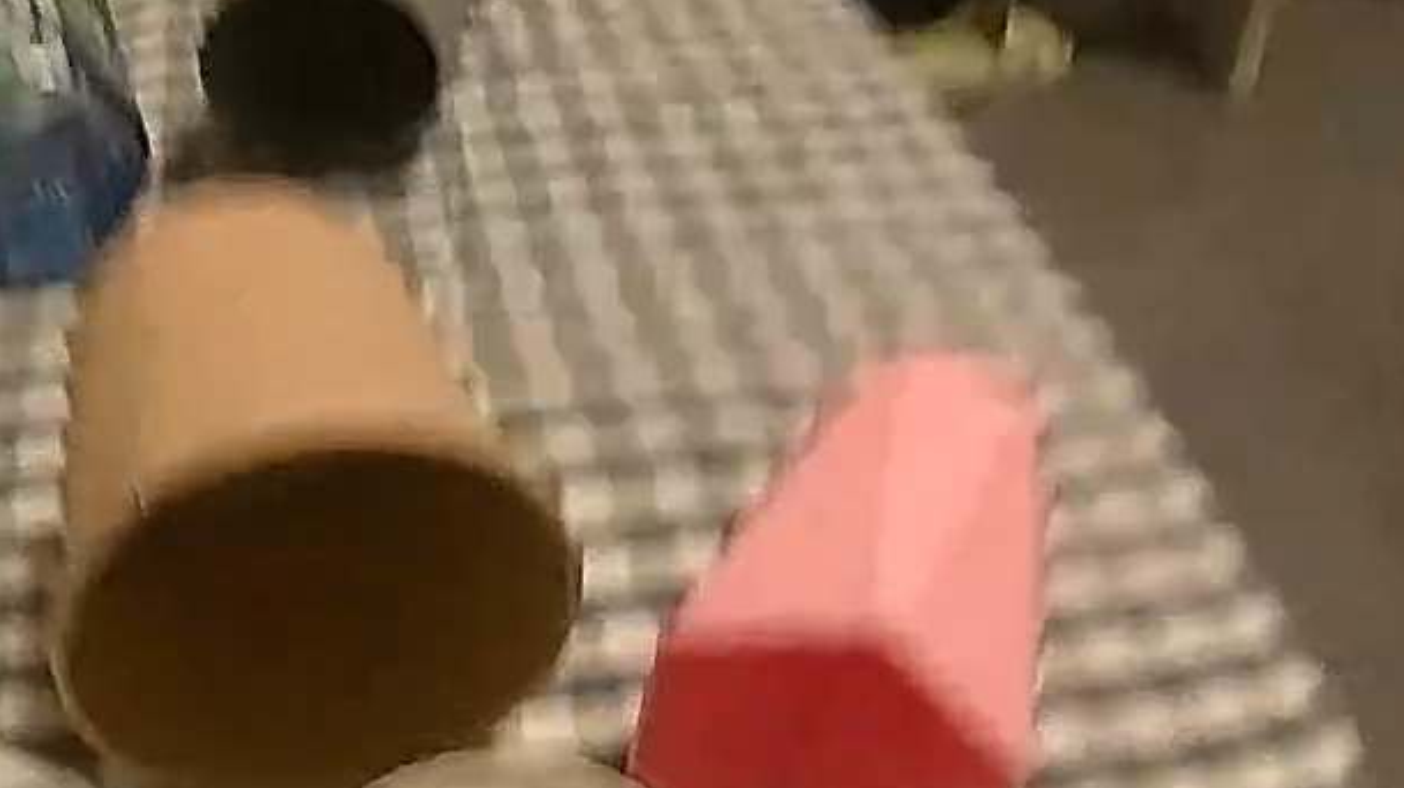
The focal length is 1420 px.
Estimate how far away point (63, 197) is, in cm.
34.8
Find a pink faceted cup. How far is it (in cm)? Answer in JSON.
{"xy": [856, 646], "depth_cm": 20.4}
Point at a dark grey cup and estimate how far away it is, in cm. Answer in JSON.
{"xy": [330, 47], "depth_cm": 38.6}
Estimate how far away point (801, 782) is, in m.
0.225
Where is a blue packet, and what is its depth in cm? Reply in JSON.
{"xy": [8, 116], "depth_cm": 32.6}
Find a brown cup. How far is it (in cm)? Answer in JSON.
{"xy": [296, 531], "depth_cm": 29.1}
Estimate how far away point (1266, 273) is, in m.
1.244
